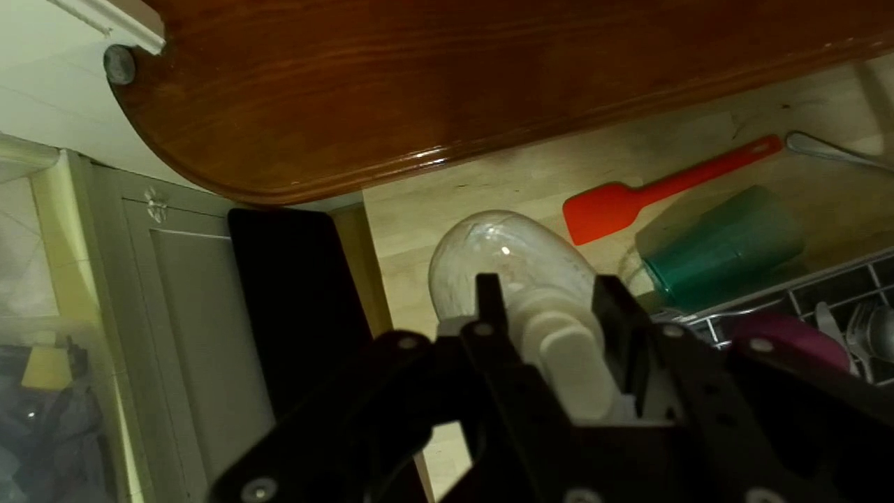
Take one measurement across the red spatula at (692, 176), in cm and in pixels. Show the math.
Physical span ≈ 26.3 cm
Edges: (566, 225), (781, 142)
Span in the image = √((781 − 566)² + (225 − 142)²) = 230 px
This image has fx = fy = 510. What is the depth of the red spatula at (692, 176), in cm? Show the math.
Distance from the camera = focal length × physical span ÷ span in the image = 510 × 26.3 ÷ 230 = 58.3 cm
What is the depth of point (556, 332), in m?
0.148
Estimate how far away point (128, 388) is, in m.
0.688
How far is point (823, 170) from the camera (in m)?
0.589
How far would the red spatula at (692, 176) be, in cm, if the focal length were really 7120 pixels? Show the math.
Distance from the camera = focal length × physical span ÷ span in the image = 7120 × 26.3 ÷ 230 = 814.2 cm
